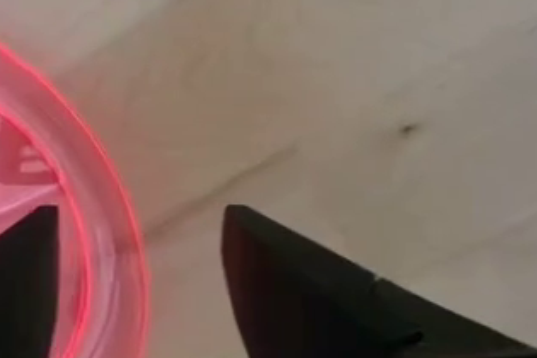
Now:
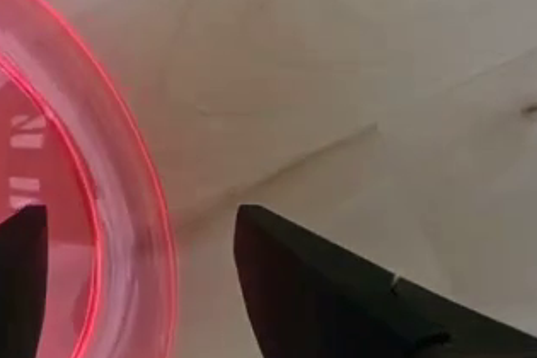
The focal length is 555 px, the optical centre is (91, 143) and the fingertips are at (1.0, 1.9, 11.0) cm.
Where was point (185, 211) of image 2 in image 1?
[151, 220]
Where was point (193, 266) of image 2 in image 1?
[159, 264]
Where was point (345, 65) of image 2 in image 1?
[266, 103]
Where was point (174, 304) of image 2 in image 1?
[148, 294]
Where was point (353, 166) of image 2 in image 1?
[278, 179]
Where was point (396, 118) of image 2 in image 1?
[307, 140]
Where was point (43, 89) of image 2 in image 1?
[32, 130]
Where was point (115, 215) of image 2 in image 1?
[95, 226]
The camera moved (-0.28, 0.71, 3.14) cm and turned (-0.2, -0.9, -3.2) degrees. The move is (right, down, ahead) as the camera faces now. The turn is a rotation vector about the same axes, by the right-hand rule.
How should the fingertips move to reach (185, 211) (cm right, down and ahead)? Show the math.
In image 1: (151, 220)
Lens distortion: small
With the camera's turn undone = (151, 220) rotated by (0.2, 0.9, 3.2) degrees = (155, 222)
Disparity in x = 155 - 185 = -30 px
Pixels from centre = 155 - 91 = 64 px
Depth = (focal length * move right - pixels from centre * move ahead) / disparity = (555 * (-0.28) - 64 * 3.14) / (-30) = (-155.4 - 200.96) / (-30) = -356.36 / (-30) = 11.9 cm
Right of the camera = (x - centre x) * depth / focal length = (185 - 91) * 11.9 / 555 = 2.0 cm
Down from the camera = (y - centre y) * depth / focal length = (211 - 143) * 11.9 / 555 = 1.5 cm
From the fingertips = (right, down, depth) - fingertips = (2.0, 1.5, 11.9) - (1.0, 1.9, 11.0) = (1.0, -0.4, 0.9) cm
Would closing now pinch that exact spot? maybe
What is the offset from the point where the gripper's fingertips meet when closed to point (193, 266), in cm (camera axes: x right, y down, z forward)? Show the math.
In image 1: (159, 264)
Lens distortion: small
With the camera's turn undone = (159, 264) rotated by (0.2, 0.9, 3.2) degrees = (161, 266)
Disparity in x = 161 - 193 = -32 px
Pixels from centre = 161 - 91 = 70 px
Depth = (focal length * move right - pixels from centre * move ahead) / disparity = (555 * (-0.28) - 70 * 3.14) / (-32) = (-155.4 - 219.8) / (-32) = -375.2 / (-32) = 11.7 cm
Right of the camera = (x - centre x) * depth / focal length = (193 - 91) * 11.7 / 555 = 2.2 cm
Down from the camera = (y - centre y) * depth / focal length = (266 - 143) * 11.7 / 555 = 2.6 cm
From the fingertips = (right, down, depth) - fingertips = (2.2, 2.6, 11.7) - (1.0, 1.9, 11.0) = (1.2, 0.7, 0.7) cm
Would closing now pinch that exact spot? yes
